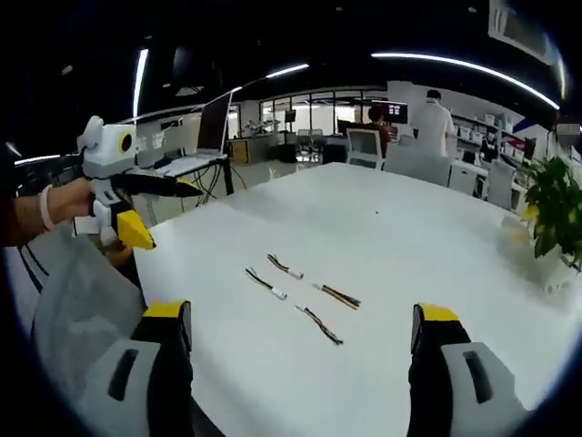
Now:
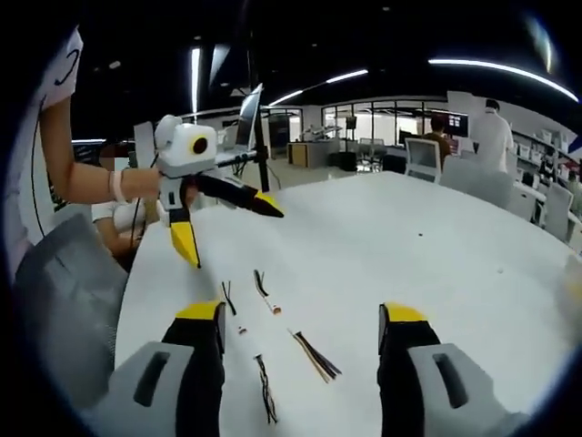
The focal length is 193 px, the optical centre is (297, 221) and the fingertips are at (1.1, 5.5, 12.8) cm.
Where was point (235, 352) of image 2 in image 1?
[287, 312]
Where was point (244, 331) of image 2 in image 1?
[286, 296]
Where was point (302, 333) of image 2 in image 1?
[326, 285]
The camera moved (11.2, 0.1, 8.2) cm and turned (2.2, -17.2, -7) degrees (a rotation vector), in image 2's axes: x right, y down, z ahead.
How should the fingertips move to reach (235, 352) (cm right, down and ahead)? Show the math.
In image 1: (287, 312)
Lens distortion: too large to triangulate
Depth by eye ≈ 16.5 cm
Right of the camera ≈ -6.8 cm
Down from the camera ≈ 14.2 cm
Offset = (right, down, depth) − fingertips = (-6.8, 14.2, 16.5) − (1.1, 5.5, 12.8) = (-7.9, 8.7, 3.7) cm
Between the fingers? no
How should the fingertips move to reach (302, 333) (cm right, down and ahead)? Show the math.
In image 1: (326, 285)
Lens distortion: large, but it mostly cancels out here
Corrected for the turn = (326, 285) rotated by (-2.2, 17.2, 7) degrees = (381, 307)
Parallax in x = 381 − 302 = 79 px
Pixels from centre = 381 − 297 = 84 px
Depth = (focal length × move right − pixels from centre × move ahead) ÷ parallax = (193 × 11.2 − 84 × 8.2) ÷ 79 = (2161.6 − 688.8) ÷ 79 = 1472.8 ÷ 79 = 18.6 cm
Right of the camera ≈ 0.5 cm
Down from the camera ≈ 12.3 cm
Offset = (right, down, depth) − fingertips = (0.5, 12.3, 18.6) − (1.1, 5.5, 12.8) = (-0.6, 6.8, 5.8) cm
Between the fingers? no
